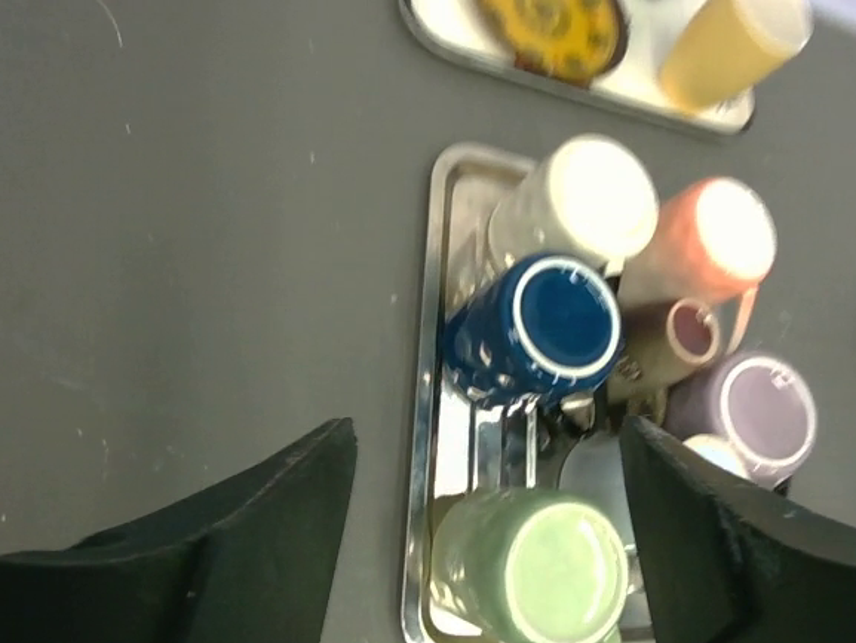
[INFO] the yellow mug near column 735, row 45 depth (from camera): 0.45m
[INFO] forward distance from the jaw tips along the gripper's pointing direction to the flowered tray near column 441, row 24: 0.39m
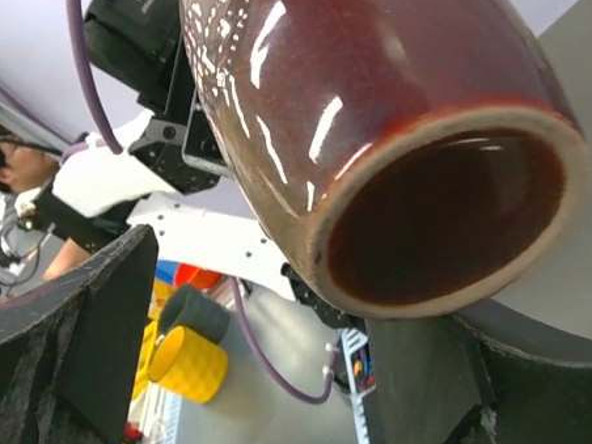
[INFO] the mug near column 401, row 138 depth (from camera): 0.06m
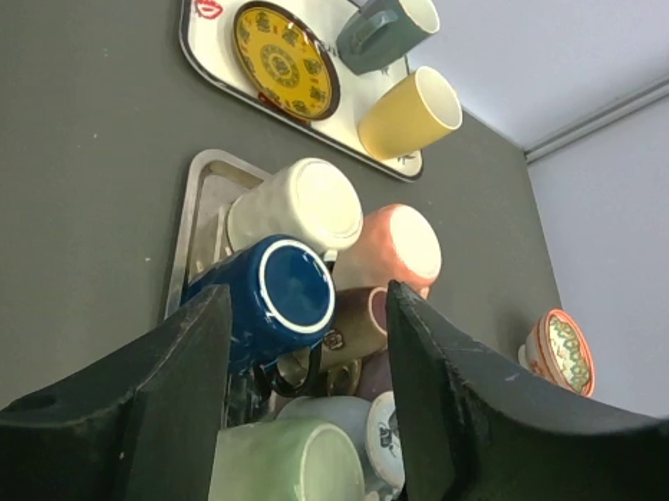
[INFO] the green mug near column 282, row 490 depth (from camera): 0.32m
